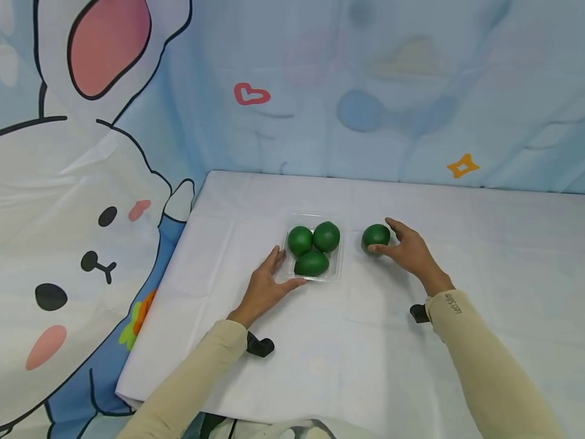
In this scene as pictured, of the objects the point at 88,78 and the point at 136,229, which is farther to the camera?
the point at 136,229

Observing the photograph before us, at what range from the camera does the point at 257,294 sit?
52.6cm

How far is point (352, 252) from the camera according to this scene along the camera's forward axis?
2.183 ft

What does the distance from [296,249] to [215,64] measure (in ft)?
1.399

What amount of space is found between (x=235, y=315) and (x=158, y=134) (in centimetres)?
39.1

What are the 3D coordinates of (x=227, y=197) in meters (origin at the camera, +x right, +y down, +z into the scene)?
(-0.169, -0.062, 0.778)

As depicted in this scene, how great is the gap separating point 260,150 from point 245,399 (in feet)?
1.903

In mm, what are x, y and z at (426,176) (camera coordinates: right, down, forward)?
(335, -118, 765)

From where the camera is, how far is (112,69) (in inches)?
16.26

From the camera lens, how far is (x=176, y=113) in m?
0.594

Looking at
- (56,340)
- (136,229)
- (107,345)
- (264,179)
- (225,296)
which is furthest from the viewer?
(264,179)

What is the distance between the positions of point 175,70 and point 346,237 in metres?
0.510

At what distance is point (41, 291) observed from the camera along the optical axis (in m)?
0.358

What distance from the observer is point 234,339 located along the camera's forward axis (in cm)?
47.0

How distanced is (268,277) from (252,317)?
83 millimetres

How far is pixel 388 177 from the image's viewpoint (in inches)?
30.94

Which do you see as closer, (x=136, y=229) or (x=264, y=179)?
(x=136, y=229)

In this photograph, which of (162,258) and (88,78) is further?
(162,258)

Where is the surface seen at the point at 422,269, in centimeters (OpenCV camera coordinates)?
(22.4, 9.7, 52.9)

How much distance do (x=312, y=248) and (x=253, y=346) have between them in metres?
0.245

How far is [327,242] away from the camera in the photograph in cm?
61.8

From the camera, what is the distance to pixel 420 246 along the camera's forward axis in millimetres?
555

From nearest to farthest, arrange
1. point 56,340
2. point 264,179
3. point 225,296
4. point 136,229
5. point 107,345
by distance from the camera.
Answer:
1. point 56,340
2. point 107,345
3. point 136,229
4. point 225,296
5. point 264,179
